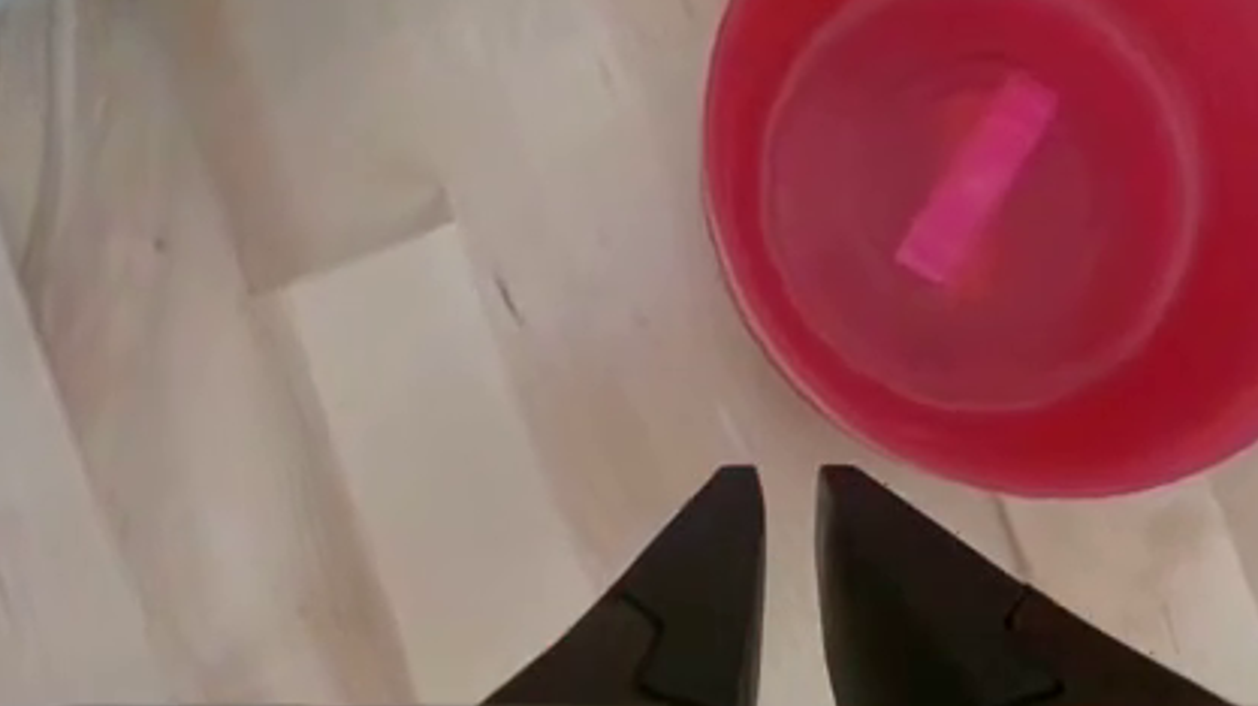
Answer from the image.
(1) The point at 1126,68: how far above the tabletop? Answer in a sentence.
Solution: Its height is 20 mm.
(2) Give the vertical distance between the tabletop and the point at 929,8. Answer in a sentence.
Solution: It's 17 mm up.
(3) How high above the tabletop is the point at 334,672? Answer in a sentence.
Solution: It's 0 mm up.
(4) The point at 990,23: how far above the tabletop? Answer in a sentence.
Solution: It's 17 mm up.
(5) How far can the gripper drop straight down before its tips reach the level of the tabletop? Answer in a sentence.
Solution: I'd estimate 106 mm.
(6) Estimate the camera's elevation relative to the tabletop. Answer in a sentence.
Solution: The camera is at 215 mm.
